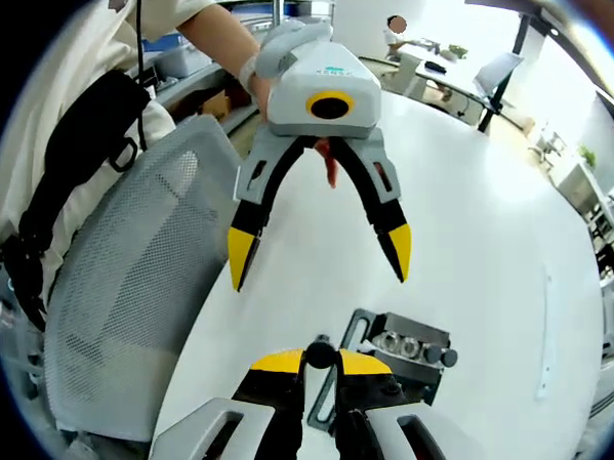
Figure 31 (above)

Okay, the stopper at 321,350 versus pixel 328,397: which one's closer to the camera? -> The stopper at 321,350 is closer.
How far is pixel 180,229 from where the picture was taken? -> Roughly 25.9 centimeters from the viewpoint.
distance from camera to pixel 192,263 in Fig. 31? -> 27.7 centimeters.
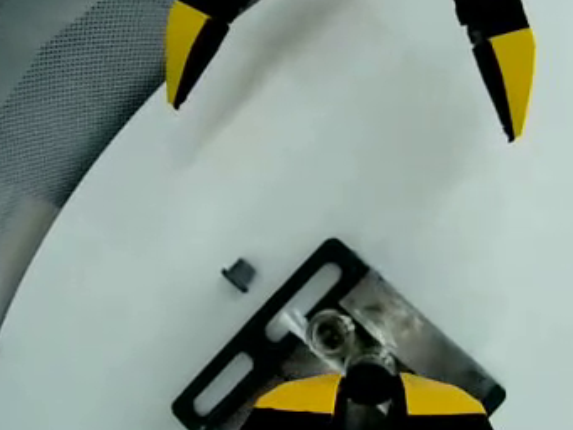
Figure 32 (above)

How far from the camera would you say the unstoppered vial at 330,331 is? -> About 14.5 centimeters from the camera.
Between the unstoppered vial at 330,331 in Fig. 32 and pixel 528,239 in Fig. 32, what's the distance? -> My estimate is 13.0 centimeters.
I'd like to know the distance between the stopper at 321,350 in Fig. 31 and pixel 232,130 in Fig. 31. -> It comes to 204.4 centimeters.
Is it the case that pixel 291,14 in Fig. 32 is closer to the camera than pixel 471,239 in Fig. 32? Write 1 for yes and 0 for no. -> 0
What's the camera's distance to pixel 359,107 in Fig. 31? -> Around 11.8 centimeters.
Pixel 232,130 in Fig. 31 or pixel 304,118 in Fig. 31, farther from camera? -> The farther one is pixel 232,130 in Fig. 31.
